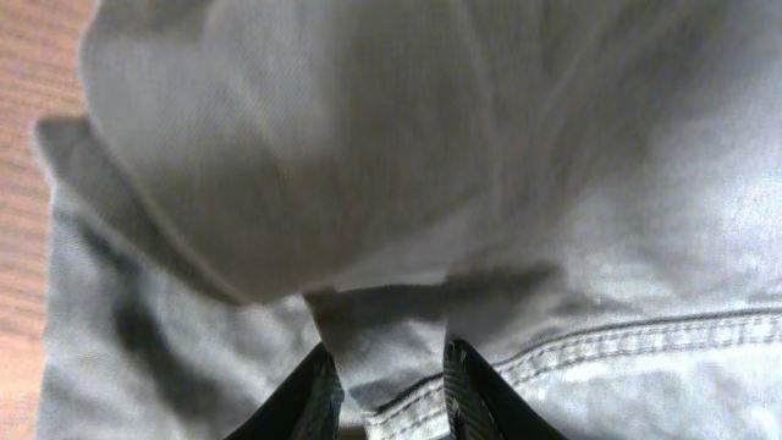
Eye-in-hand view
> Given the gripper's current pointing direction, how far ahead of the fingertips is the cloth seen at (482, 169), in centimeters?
2.8
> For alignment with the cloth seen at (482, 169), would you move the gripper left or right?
right
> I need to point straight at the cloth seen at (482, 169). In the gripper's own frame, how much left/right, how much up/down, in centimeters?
right by 2.4, up by 3.9
